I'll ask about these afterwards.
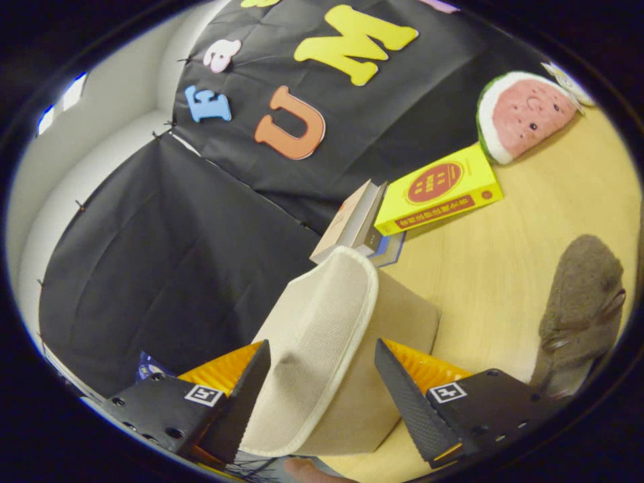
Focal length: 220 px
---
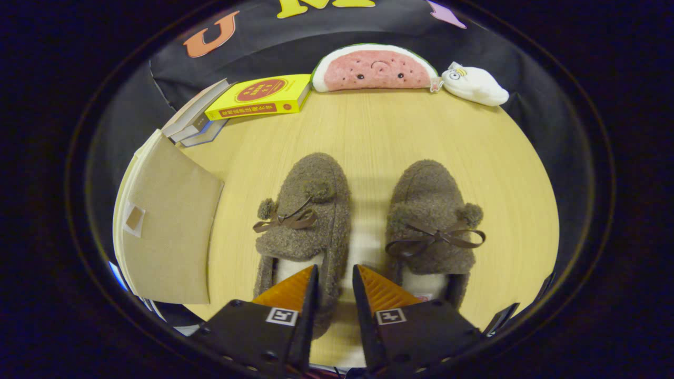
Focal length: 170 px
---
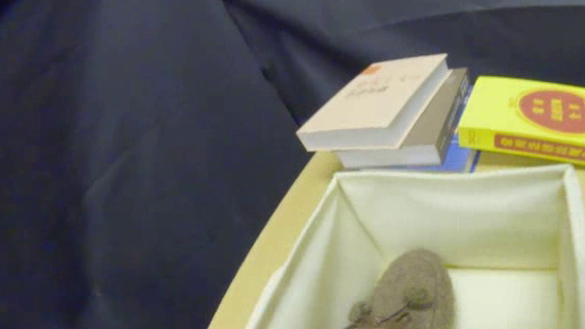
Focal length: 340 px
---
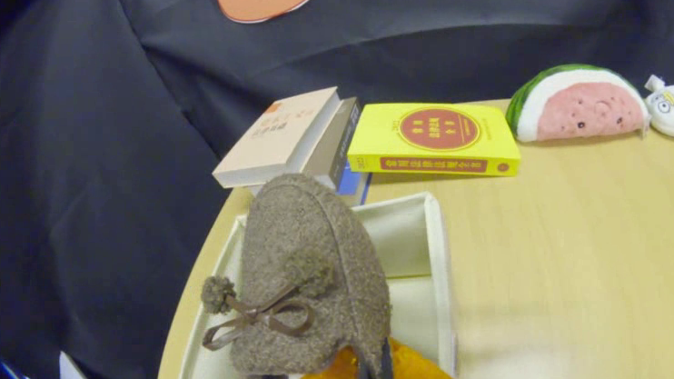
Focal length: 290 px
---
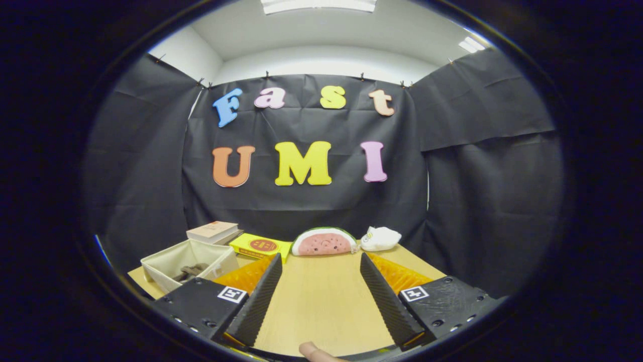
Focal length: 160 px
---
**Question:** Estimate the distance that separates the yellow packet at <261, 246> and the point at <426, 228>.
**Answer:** My estimate is 1095 mm.

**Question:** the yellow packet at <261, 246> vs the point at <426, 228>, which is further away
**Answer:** The point at <426, 228> lies farther out.

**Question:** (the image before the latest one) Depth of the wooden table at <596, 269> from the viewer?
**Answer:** Estimated at 226 mm.

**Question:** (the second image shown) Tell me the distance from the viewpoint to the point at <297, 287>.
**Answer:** Its depth is about 98 mm.

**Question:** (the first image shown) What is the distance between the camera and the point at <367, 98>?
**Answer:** It's roughly 540 mm from the lens.

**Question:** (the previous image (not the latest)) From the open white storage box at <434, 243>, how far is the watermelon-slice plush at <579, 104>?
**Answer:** Looks like 415 mm.

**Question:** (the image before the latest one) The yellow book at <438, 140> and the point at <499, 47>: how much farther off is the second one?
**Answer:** By about 136 mm.

